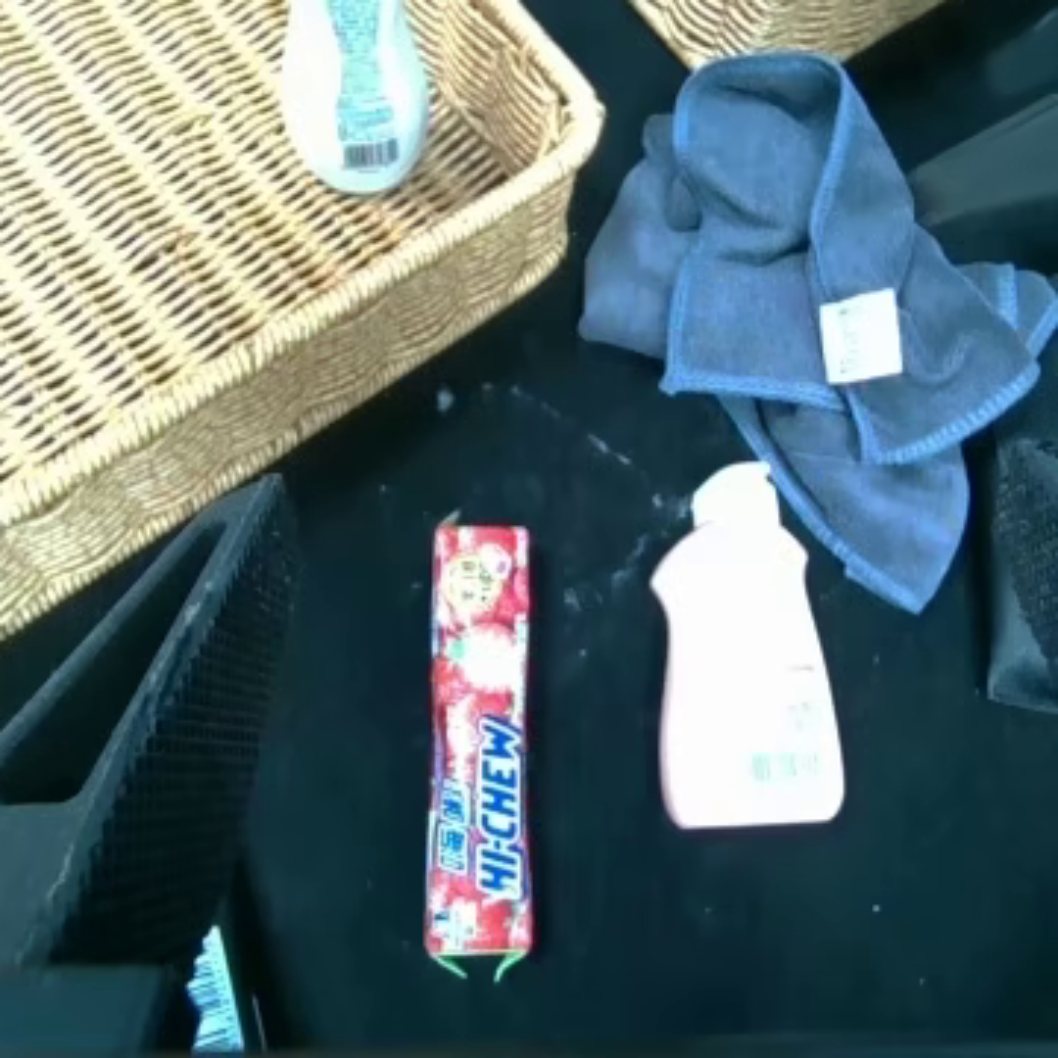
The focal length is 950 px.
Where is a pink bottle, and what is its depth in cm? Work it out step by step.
Position in the image: (747, 709)
Endpoints: (738, 465), (754, 823)
Apparent size = sqrt((754 - 738)^2 + (823 - 465)^2) = 358 px
True size: about 11.4 cm
Depth = focal length * true size / apparent size = 950 * 11.4 / 358 = 30.3 cm
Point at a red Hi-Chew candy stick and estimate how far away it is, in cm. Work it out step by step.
Position in the image: (480, 900)
Endpoints: (479, 527), (479, 953)
Apparent size = 953 - 527 = 426 px
True size: about 12.5 cm
Depth = focal length * true size / apparent size = 950 * 12.5 / 426 = 27.9 cm
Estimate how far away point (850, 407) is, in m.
0.31
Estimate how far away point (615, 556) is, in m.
0.32
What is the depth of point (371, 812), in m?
0.29
